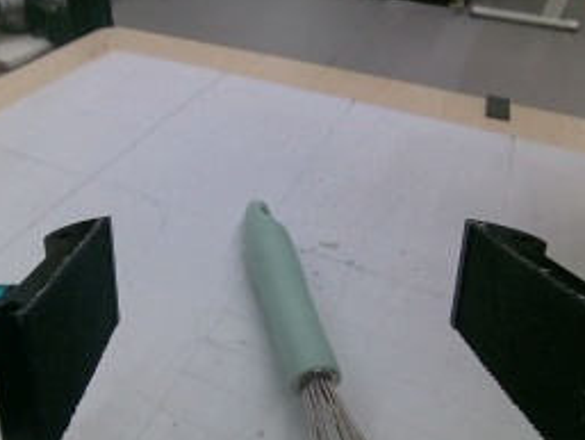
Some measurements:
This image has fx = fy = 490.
**Question:** Estimate depth: the mint-green handle @ (283, 299). Give it in cm. Reply in plain English.
**Answer:** The distance from the camera to the mint-green handle @ (283, 299) is 22.1 centimeters.

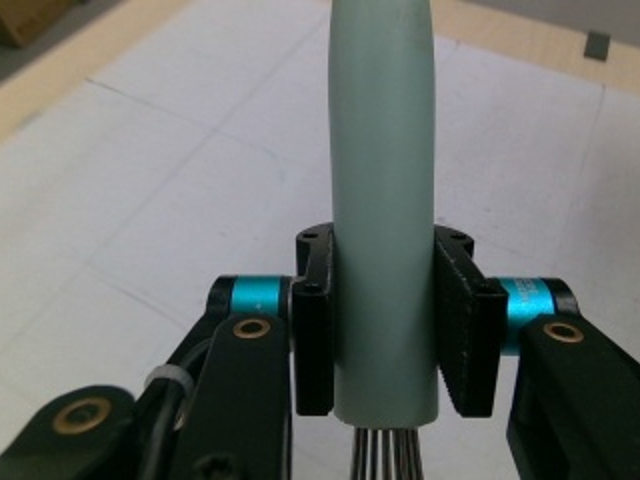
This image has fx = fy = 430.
**Question:** Estimate depth: the pale green handle @ (381, 201). Give it in cm. Reply in plain English.
**Answer:** The distance from the camera to the pale green handle @ (381, 201) is 8.9 centimeters.

